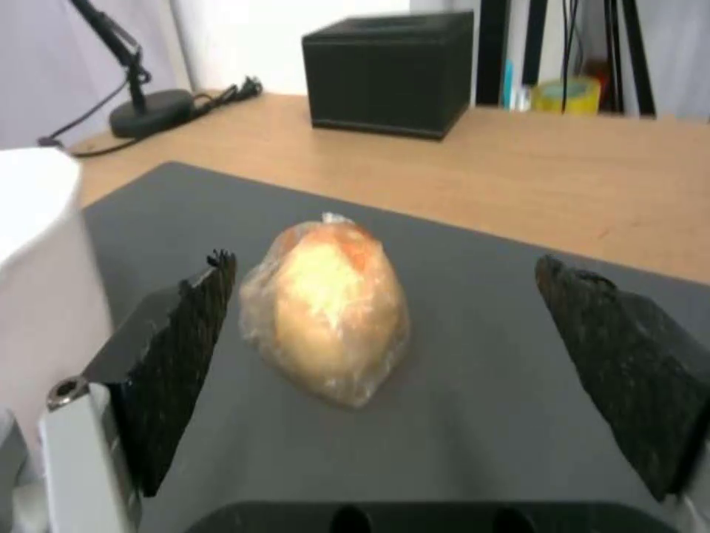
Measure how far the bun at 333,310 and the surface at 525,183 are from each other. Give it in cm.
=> Close to 24.4 centimeters.
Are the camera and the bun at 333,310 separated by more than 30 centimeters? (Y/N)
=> N.
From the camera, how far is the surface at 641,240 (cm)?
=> That's 25.9 centimeters.
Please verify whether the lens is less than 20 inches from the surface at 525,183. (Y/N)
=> Y.
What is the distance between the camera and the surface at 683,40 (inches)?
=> 76.4 inches or so.
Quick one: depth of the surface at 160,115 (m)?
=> The surface at 160,115 sits about 0.602 meters away.
